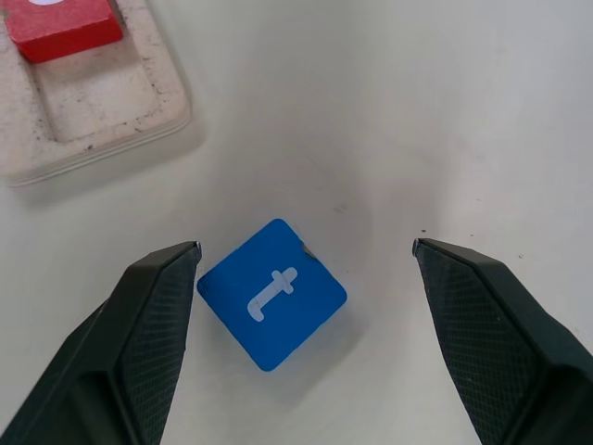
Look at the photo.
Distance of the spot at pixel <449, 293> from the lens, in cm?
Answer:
8.1 centimeters
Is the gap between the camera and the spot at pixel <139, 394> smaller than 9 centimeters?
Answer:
yes
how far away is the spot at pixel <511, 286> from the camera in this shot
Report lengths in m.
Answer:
0.068 meters
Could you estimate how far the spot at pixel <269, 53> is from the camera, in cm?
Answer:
13.3 centimeters
